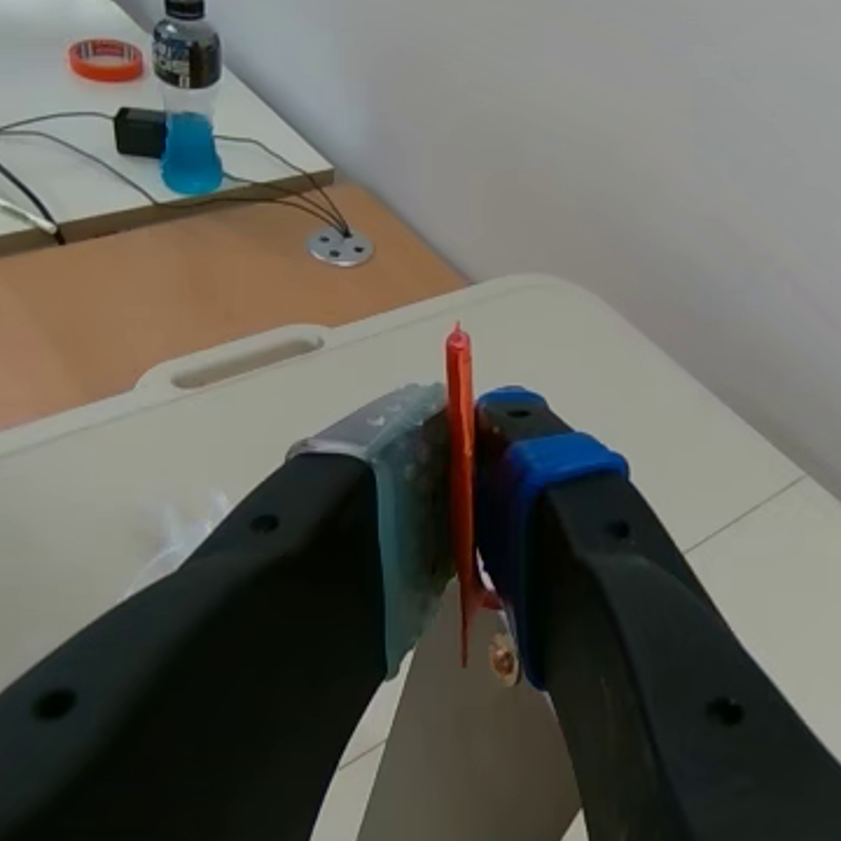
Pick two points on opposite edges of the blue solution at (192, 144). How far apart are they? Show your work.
Real size ≈ 9.0 cm
Endpoints: (192, 113), (192, 192)
Size in the image = 192 - 113 = 79 px
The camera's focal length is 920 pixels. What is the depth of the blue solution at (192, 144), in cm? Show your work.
Distance = focal length · real size / size in the image = 920 · 9.0 / 79 = 104.8 cm
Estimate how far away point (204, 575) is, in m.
0.08
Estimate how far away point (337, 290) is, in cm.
101.7
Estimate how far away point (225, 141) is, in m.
1.16
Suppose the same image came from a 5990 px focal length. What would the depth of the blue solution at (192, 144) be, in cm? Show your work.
Distance = focal length · real size / size in the image = 5990 · 9.0 / 79 = 682.4 cm
